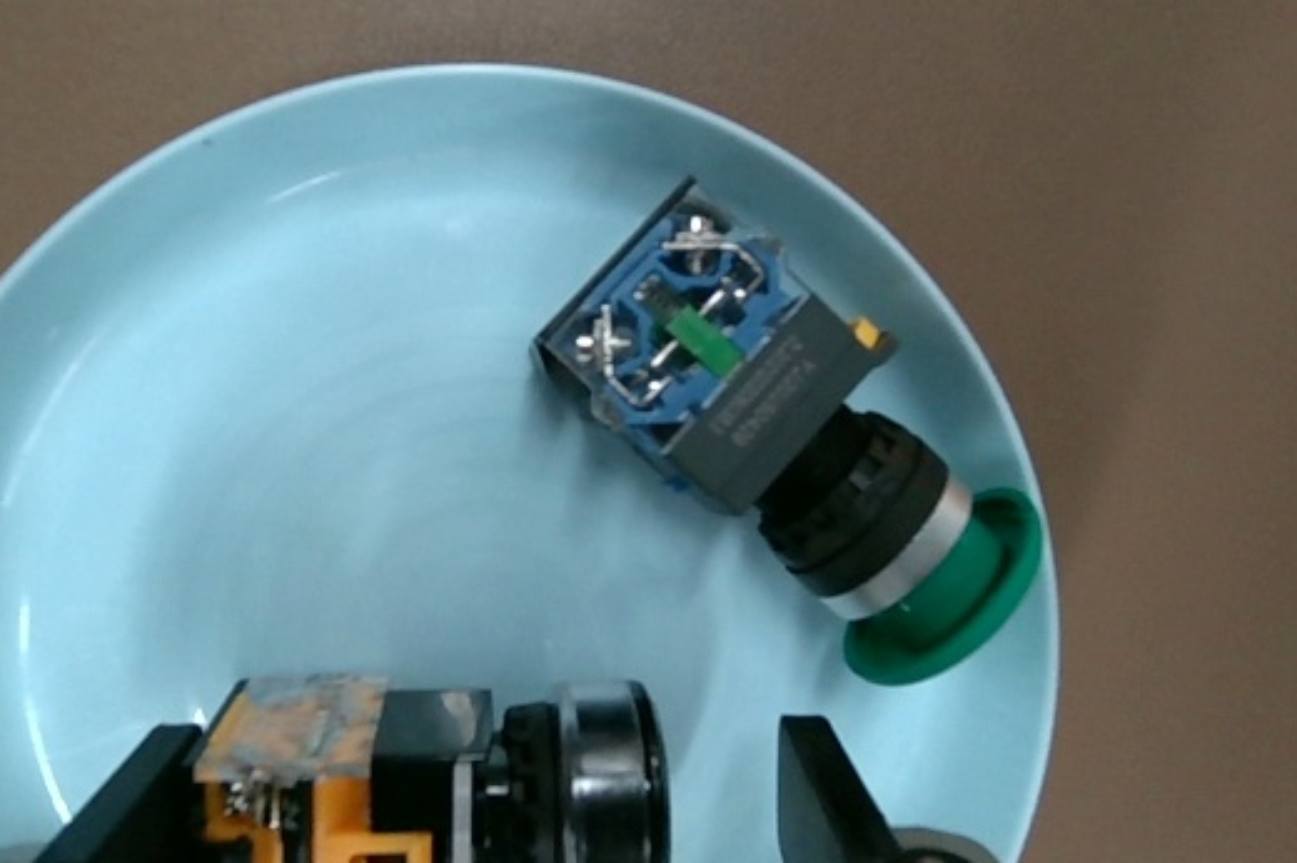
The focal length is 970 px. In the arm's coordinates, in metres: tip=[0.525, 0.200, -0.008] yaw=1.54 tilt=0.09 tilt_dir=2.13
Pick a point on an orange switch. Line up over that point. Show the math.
Orange switch: at (415, 826)
Spot straight below the gripper: (498, 740)
Gap right in the picture ~ -0.011 m
Gap up in the picture ~ 0.004 m
Picture right, in the arm's axes = (cos(yaw), sin(yaw)) = (cos(1.54), sin(1.54)) = (0.031, 1.000)
Picture up, in the arm's axes = (-sin(yaw), cos(yaw)) = (-1.000, 0.031)
Move = gap right * picture right + gap up * picture up = -0.011 * (0.031, 1.000) + 0.004 * (-1.000, 0.031) = (-0.004, -0.011) m
New position = tip + move = (0.525, 0.200) + (-0.004, -0.011) = (0.521, 0.189) m
Distance to move = sqrt((-0.004)**2 + (-0.011)**2) = 0.012 m
Lined up already (within 0.02 m)? 0.012 < 0.02, so yes
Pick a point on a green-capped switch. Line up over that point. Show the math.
Green-capped switch: at (789, 425)
Spot straight below the gripper: (498, 740)
Gap right in the picture ~ 0.042 m
Gap up in the picture ~ 0.055 m
Picture right, in the arm's axes = (cos(yaw), sin(yaw)) = (cos(1.54), sin(1.54)) = (0.031, 1.000)
Picture up, in the arm's axes = (-sin(yaw), cos(yaw)) = (-1.000, 0.031)
Move = gap right * picture right + gap up * picture up = 0.042 * (0.031, 1.000) + 0.055 * (-1.000, 0.031) = (-0.054, 0.044) m
New position = tip + move = (0.525, 0.200) + (-0.054, 0.044) = (0.471, 0.244) m
Distance to move = sqrt((-0.054)**2 + 0.044**2) = 0.070 m
Lined up already (within 0.02 m)? 0.070 >= 0.02, so no
